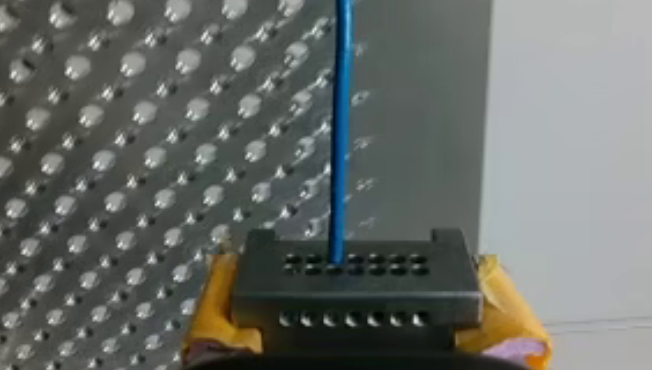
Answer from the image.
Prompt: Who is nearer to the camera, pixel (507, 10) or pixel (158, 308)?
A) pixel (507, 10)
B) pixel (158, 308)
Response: A

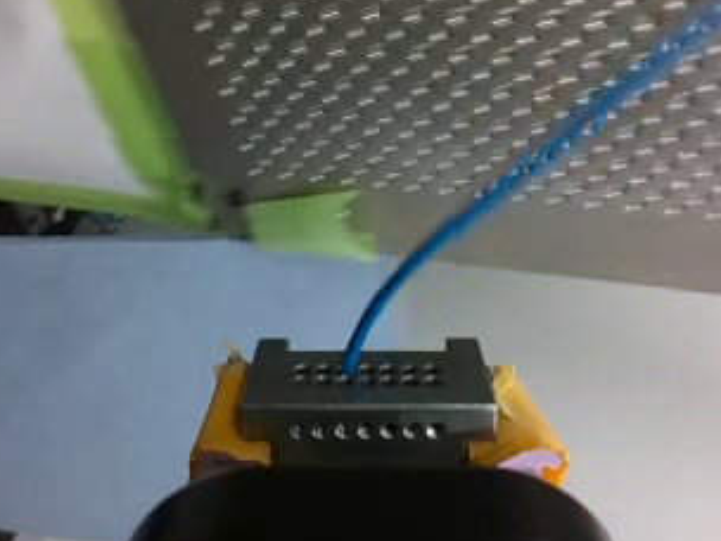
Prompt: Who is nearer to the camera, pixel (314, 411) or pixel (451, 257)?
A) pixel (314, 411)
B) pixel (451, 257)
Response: A

